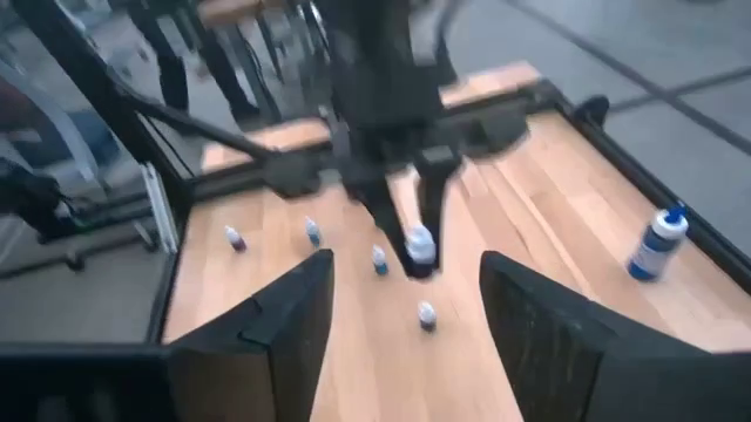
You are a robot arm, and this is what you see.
How far is the bottle @ (669,227) laterally from where the fingertips are (m)? Answer in JSON. Positive means right.
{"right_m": 0.298}

Determine the axial distance between the fingertips and the bottle @ (669,227). Measure in m. Answer in JSON.
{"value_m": 0.268}

